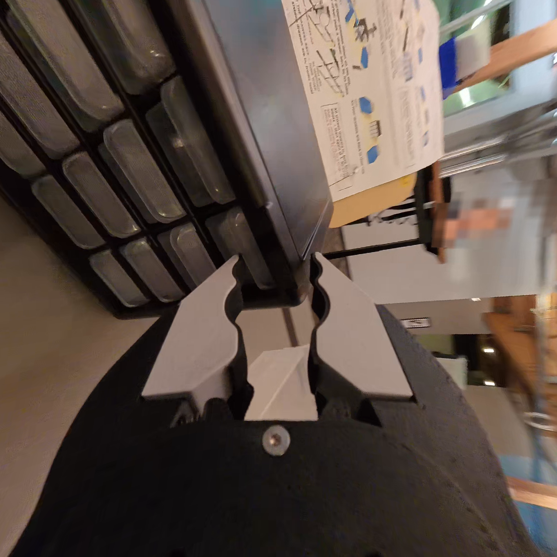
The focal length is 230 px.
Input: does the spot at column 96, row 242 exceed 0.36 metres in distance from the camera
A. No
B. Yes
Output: A.
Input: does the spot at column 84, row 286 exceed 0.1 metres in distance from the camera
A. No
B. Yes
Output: B.
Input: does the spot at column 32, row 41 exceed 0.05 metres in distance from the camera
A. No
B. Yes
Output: B.
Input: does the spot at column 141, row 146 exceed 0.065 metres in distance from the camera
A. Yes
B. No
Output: A.
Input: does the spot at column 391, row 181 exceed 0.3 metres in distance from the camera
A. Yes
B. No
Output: A.
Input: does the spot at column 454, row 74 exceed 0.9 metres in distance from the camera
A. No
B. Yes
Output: B.
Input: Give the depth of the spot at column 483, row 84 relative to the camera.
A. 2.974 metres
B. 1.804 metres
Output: A.
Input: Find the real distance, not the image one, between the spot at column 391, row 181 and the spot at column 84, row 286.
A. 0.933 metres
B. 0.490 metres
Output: B.
